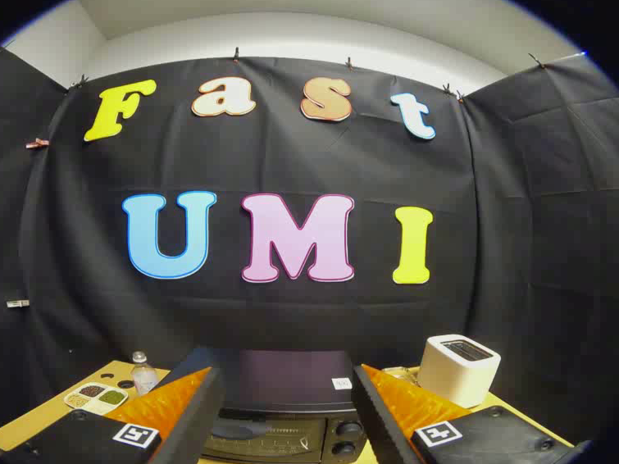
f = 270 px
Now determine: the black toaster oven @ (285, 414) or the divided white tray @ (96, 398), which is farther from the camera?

The divided white tray.

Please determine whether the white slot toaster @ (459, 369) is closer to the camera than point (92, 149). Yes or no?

Yes.

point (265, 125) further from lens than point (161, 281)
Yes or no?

Yes.

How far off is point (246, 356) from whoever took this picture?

45.8 cm.

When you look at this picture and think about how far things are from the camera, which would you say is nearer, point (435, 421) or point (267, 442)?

Point (435, 421).

